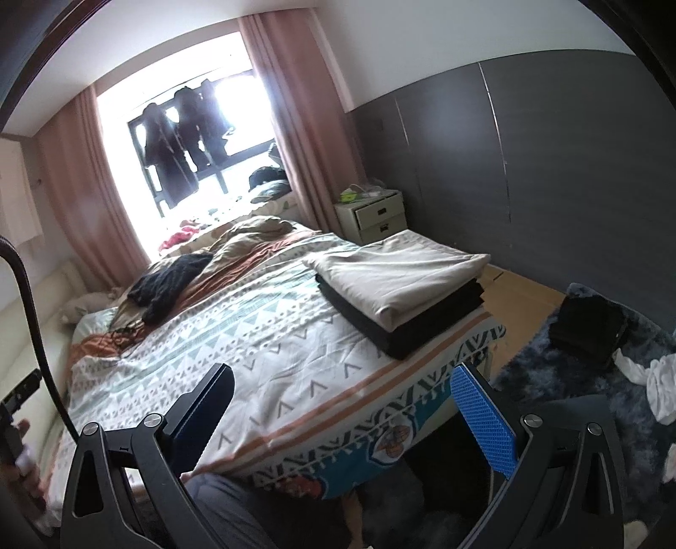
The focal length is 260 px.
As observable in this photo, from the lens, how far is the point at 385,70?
123.7 centimetres

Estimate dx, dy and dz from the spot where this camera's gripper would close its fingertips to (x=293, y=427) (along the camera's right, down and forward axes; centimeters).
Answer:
(-9.2, 22.0, 31.1)

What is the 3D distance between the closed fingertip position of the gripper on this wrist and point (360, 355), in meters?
0.43

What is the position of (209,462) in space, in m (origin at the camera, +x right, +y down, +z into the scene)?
(-0.265, 0.343, 0.391)

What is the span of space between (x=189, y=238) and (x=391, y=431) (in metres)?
1.98

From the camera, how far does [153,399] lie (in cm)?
60.1

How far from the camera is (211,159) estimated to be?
6.360 ft

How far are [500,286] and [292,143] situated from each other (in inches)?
64.62

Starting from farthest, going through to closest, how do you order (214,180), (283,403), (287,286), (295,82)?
(214,180) > (295,82) > (287,286) > (283,403)

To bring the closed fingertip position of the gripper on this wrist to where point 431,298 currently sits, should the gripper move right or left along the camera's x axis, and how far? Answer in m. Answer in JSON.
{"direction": "right", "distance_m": 0.169}

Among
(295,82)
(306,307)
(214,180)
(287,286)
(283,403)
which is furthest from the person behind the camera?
(214,180)

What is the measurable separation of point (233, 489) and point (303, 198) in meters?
1.83

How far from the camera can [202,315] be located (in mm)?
994

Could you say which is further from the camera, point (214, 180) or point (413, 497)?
point (214, 180)

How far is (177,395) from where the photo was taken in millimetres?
587

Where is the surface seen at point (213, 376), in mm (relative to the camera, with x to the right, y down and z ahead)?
(-54, 36, 96)

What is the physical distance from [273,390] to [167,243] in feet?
6.22

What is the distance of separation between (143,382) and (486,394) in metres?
1.03

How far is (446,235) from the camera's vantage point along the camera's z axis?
161.9cm

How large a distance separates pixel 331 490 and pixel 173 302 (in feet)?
3.67

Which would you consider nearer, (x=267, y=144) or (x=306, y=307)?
(x=306, y=307)

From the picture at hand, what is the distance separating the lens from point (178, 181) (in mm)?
1782

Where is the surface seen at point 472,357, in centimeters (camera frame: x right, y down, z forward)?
(31.9, 16.2, 56.8)

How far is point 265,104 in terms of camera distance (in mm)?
1514

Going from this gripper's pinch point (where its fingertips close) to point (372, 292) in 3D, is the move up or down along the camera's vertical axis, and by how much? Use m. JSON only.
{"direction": "up", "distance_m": 0.036}

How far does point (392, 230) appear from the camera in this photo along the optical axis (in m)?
1.88

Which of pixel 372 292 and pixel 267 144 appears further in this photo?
pixel 267 144
